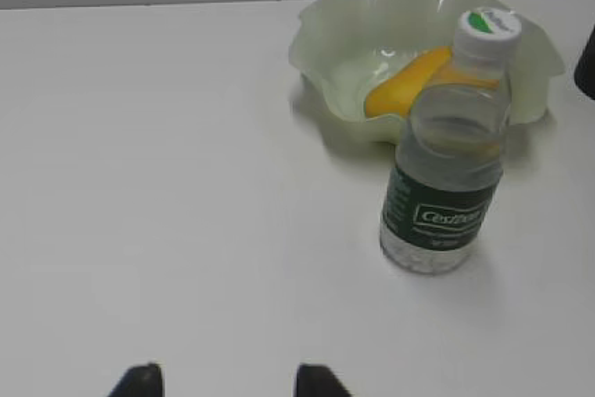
(1) Would pulling the yellow oblong mango to the right bring it closer to the centre of the photo?
1. no
2. yes
Solution: 1. no
(2) If you read the image row by row starting at the top edge, which of the bottle at (447, 172) or the yellow oblong mango comes up first?
1. the bottle
2. the yellow oblong mango
Solution: 2. the yellow oblong mango
